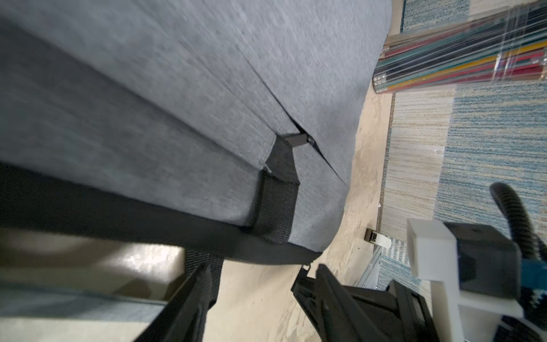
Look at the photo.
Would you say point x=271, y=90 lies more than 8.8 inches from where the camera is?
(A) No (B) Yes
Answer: (A)
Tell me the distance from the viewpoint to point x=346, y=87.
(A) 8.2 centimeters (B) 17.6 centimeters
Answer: (B)
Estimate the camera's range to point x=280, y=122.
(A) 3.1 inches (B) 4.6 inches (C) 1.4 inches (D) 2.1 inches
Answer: (B)
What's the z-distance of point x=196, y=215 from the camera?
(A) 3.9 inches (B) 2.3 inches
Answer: (A)
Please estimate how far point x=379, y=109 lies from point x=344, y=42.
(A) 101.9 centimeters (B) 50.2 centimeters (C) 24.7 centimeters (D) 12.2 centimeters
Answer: (C)
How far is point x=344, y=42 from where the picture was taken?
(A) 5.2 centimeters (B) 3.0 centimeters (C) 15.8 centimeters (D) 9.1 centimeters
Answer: (C)
